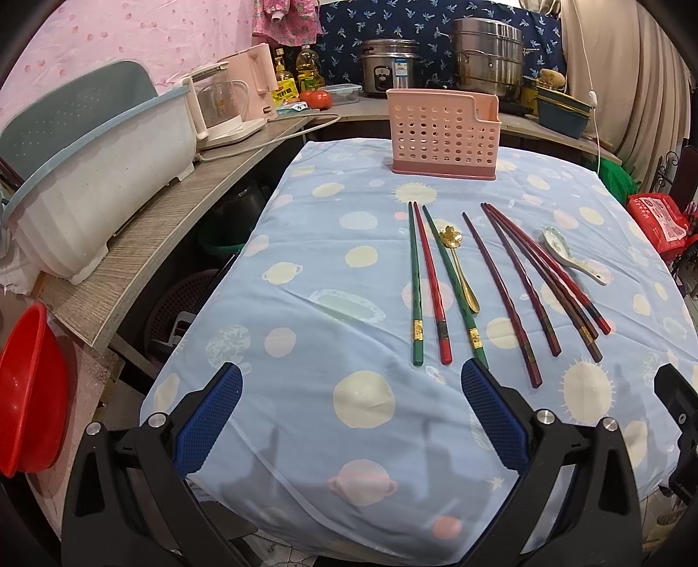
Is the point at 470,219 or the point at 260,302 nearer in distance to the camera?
the point at 260,302

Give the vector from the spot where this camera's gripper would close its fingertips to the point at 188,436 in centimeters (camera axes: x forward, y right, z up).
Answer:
(-6.8, -5.0, -1.3)

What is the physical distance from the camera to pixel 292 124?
1.861ft

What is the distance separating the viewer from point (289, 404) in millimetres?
188

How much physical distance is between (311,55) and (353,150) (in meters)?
0.705

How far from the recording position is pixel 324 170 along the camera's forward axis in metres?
0.476

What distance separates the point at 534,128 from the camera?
591 millimetres

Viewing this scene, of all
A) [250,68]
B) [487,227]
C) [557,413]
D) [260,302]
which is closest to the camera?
[557,413]

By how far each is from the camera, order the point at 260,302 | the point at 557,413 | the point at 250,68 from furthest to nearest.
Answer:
1. the point at 250,68
2. the point at 260,302
3. the point at 557,413

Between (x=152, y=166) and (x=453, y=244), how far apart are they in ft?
1.530

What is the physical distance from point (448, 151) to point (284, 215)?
280mm

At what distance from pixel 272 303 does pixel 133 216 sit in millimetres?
347

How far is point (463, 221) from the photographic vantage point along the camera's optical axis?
318mm

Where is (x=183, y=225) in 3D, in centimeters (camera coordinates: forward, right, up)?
(29.2, -21.4, 7.4)

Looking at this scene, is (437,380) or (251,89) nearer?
(437,380)

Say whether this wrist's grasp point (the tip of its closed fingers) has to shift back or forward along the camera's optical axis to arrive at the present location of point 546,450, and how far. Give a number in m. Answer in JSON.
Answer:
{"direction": "back", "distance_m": 0.083}

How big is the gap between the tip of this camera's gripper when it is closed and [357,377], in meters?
0.079

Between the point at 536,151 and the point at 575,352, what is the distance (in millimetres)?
868

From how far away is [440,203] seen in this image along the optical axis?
0.350 meters

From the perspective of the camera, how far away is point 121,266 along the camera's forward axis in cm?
24.8

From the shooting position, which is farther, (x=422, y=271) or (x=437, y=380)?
(x=422, y=271)

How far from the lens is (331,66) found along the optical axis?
3.348 ft

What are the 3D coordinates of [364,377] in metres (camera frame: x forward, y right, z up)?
(0.198, 0.012, -0.073)

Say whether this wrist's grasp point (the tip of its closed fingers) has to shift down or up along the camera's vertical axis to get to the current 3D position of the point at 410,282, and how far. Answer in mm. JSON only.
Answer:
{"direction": "up", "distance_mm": 35}

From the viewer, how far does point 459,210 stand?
334 millimetres

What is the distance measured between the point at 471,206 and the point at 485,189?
6.7 centimetres

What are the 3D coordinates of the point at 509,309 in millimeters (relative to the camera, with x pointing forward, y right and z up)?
(218, 149, -25)
